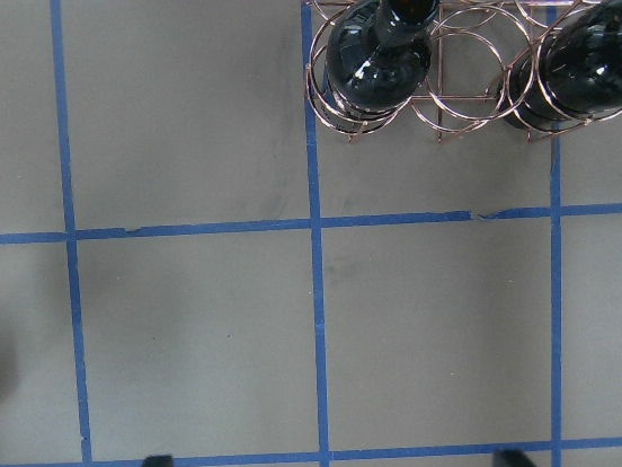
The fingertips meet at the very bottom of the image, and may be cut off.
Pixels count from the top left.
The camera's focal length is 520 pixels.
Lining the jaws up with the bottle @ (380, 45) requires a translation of 4.0 cm right and 17.7 cm up.
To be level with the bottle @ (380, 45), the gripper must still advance 16.3 cm.
